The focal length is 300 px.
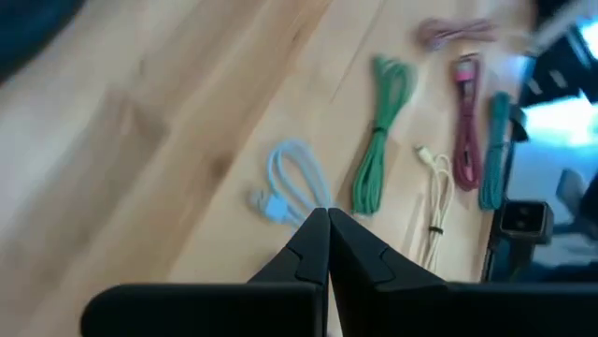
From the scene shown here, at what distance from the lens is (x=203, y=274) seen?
0.622 ft

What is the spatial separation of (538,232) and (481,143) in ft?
0.40

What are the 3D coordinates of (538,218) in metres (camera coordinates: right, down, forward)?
(0.274, 0.054, 0.345)

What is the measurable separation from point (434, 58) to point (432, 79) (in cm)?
2.7

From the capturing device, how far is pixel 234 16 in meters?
0.22

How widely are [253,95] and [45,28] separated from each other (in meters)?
0.12

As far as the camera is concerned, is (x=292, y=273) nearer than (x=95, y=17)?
Yes

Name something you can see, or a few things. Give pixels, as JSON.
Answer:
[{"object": "light blue cable", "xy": [291, 183]}]

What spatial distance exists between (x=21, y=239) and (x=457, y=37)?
454 millimetres

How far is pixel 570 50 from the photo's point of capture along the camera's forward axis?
1.885ft

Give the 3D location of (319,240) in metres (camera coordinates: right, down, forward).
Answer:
(0.005, 0.018, 0.079)

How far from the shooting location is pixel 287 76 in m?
0.24

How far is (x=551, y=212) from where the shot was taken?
0.35 meters

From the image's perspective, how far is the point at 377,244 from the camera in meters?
0.08

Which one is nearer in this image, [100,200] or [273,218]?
[100,200]

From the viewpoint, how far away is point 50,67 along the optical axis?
0.16 m

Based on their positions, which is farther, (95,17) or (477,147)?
(477,147)

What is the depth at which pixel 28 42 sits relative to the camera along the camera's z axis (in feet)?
0.51
